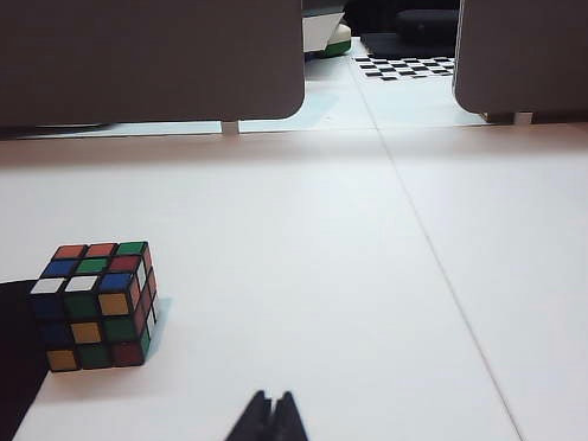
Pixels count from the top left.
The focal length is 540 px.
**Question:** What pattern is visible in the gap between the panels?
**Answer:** There is a black and white checkered pattern.

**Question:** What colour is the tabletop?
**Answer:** White

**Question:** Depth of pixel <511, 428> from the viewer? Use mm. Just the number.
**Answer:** 289

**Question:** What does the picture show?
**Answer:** A scrambled Rubik's cube sits on a white table, with dark divider panels behind it and the dark tips of a gripper at the bottom edge.

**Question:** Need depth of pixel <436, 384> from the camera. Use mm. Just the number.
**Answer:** 320

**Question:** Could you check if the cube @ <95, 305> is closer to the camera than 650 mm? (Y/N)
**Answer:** Y.

